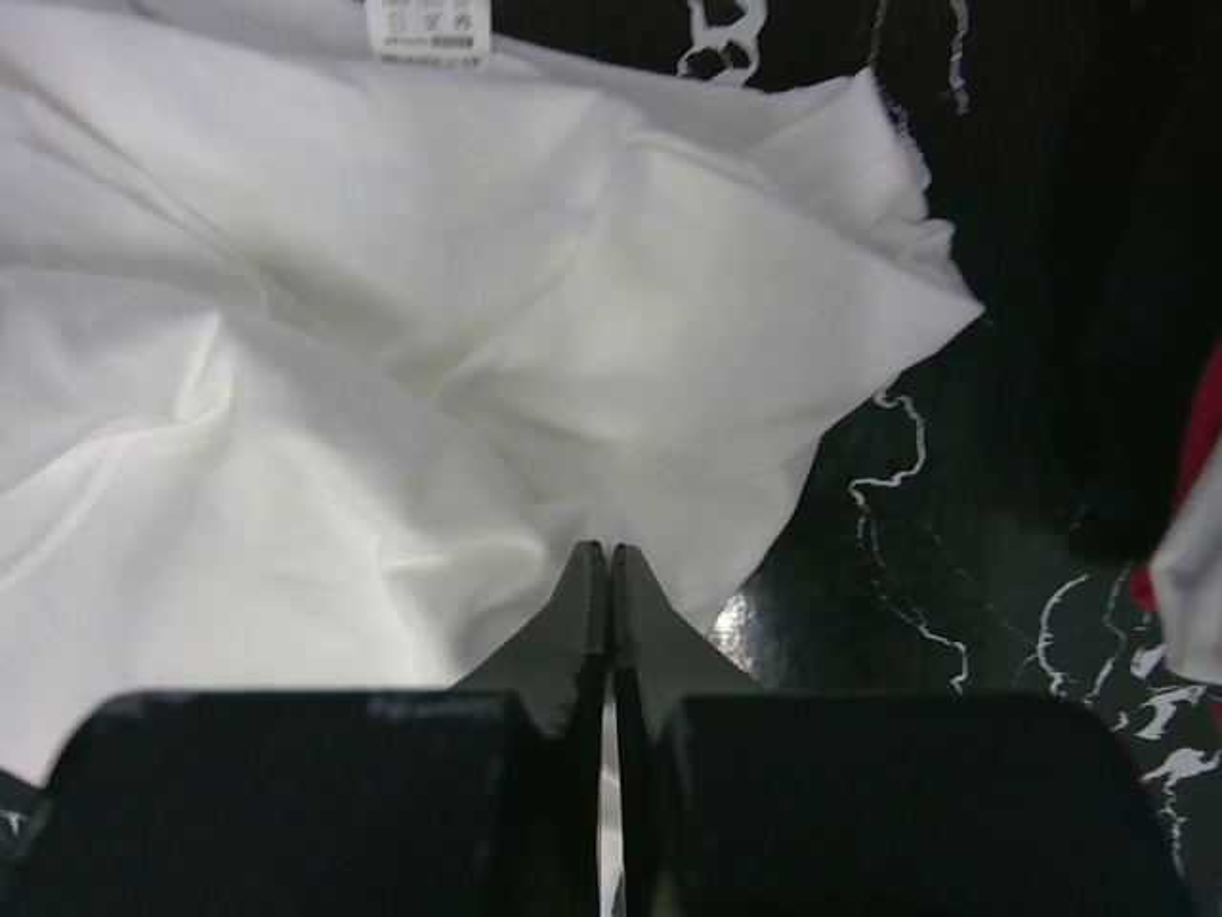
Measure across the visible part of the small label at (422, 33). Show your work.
Physical size ≈ 2.3 cm
Opposite edges: (371, 33), (489, 33)
Size in pixels = 489 − 371 = 118 px
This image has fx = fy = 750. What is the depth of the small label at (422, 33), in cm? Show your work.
Depth = focal length × physical size / size in pixels = 750 × 2.3 / 118 = 14.6 cm
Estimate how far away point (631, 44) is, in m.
0.156
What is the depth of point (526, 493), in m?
0.157
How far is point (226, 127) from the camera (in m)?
0.151
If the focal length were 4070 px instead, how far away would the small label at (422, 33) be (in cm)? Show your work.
Depth = focal length × physical size / size in pixels = 4070 × 2.3 / 118 = 79.3 cm
